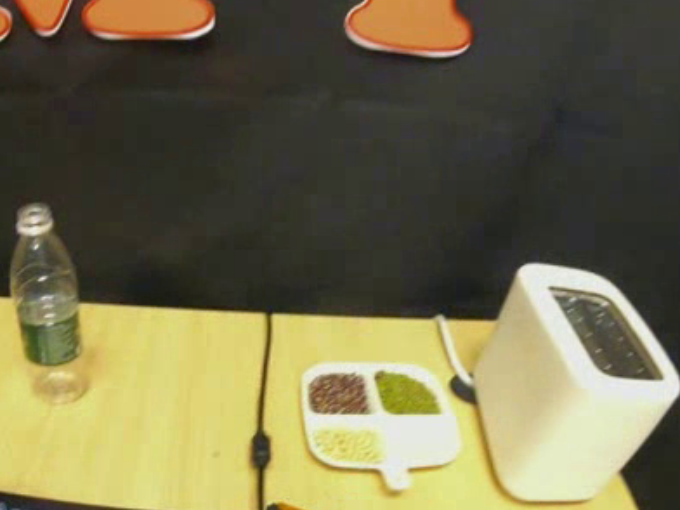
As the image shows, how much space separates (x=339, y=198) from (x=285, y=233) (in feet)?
0.28

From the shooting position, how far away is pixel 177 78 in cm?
56.6

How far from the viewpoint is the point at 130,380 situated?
1.746ft

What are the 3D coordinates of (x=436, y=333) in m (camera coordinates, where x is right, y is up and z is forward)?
(0.128, -0.110, 0.703)

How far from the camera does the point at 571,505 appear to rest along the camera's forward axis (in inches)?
17.75

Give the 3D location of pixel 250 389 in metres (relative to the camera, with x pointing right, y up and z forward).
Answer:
(-0.086, -0.155, 0.551)

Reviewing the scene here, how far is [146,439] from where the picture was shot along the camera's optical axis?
45.6 centimetres

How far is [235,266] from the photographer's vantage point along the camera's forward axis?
2.329 ft

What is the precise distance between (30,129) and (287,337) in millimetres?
410

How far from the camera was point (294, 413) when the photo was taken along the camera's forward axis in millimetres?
525

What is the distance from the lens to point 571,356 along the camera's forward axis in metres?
0.41

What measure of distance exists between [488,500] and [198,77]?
559mm

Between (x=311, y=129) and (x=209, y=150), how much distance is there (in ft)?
0.40

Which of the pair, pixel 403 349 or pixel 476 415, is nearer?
pixel 476 415

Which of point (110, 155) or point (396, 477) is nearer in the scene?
point (396, 477)

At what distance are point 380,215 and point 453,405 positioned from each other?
0.28m

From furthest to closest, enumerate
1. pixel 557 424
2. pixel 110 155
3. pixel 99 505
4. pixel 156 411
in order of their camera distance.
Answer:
pixel 110 155, pixel 156 411, pixel 557 424, pixel 99 505

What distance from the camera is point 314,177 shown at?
66.5 centimetres

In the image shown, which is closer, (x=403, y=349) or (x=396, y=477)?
(x=396, y=477)

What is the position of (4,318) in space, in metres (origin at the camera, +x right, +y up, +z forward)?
(-0.411, -0.091, 0.595)

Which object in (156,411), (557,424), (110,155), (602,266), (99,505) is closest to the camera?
(99,505)

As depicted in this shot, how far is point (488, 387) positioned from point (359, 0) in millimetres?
474

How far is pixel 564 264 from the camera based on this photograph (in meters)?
0.80
